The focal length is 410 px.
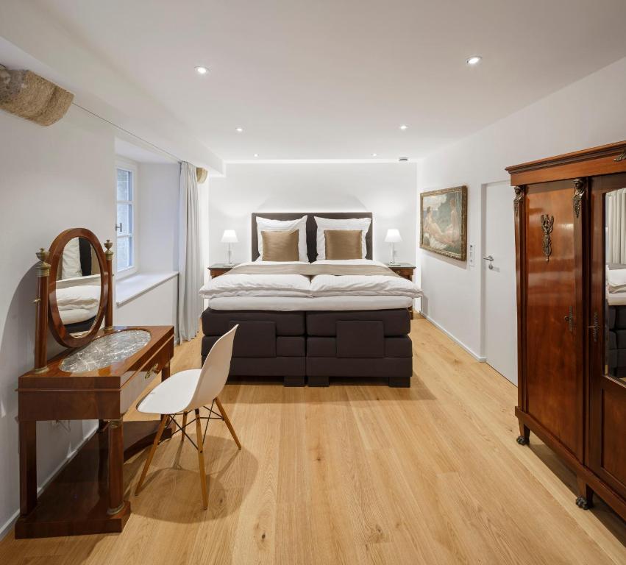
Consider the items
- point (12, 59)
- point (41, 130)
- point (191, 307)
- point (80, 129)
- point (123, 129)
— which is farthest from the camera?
point (191, 307)

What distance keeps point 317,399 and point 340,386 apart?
1.04 feet

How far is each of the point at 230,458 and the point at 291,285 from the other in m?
1.50

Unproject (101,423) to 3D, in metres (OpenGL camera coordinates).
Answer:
(-1.34, -0.89, -2.57)

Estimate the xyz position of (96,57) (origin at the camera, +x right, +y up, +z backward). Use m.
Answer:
(-1.16, 1.21, -2.19)

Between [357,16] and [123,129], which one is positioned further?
[123,129]

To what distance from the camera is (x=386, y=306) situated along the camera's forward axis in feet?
11.2

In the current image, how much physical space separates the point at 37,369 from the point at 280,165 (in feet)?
15.8

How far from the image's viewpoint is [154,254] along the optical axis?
4.73 meters

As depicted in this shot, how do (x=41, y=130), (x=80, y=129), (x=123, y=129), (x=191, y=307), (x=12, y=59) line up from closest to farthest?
(x=12, y=59), (x=41, y=130), (x=80, y=129), (x=123, y=129), (x=191, y=307)

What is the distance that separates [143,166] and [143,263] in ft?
3.61

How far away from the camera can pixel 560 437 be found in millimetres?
2119

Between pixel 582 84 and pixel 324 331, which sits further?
pixel 324 331

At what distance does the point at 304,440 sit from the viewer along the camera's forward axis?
258cm

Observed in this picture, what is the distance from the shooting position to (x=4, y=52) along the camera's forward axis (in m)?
1.62

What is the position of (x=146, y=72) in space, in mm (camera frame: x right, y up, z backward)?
(-991, 1252, -2434)

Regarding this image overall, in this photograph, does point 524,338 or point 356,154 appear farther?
point 356,154

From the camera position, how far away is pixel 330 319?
3414 mm

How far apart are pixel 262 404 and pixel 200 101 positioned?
91.2 inches

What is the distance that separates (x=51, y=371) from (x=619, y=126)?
315cm

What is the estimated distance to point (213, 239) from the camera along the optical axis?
6.12m

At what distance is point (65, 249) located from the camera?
6.81 feet

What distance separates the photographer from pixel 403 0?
65.0 inches
